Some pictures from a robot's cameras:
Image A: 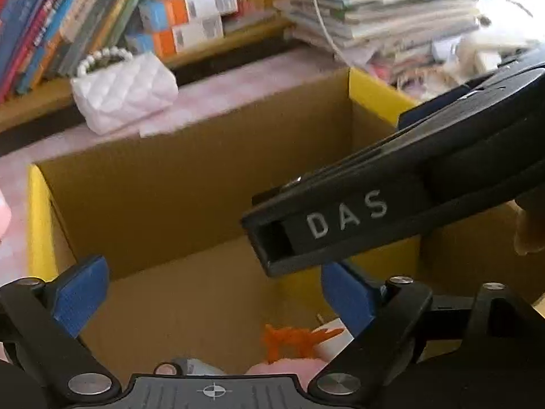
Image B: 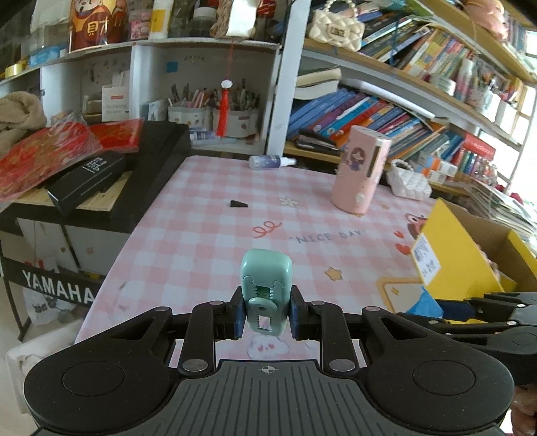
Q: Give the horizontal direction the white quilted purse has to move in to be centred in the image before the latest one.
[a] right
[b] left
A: [a] right
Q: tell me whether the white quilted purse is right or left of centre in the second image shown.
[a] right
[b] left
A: [a] right
